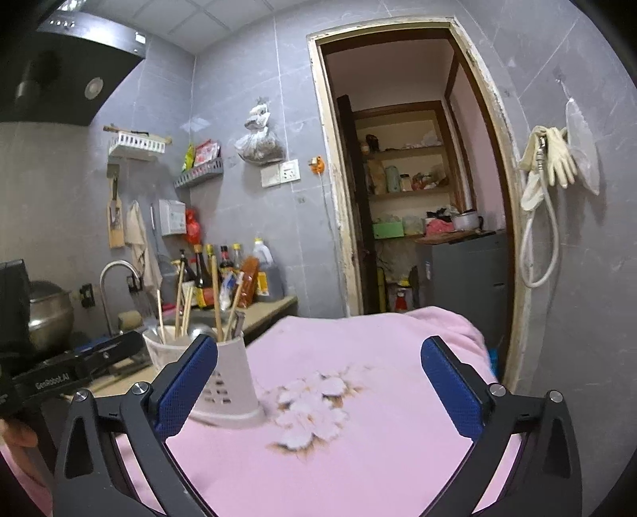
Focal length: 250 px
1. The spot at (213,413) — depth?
262 millimeters
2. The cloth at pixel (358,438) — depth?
230 millimeters
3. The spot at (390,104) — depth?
1806 millimeters
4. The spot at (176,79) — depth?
928 millimeters
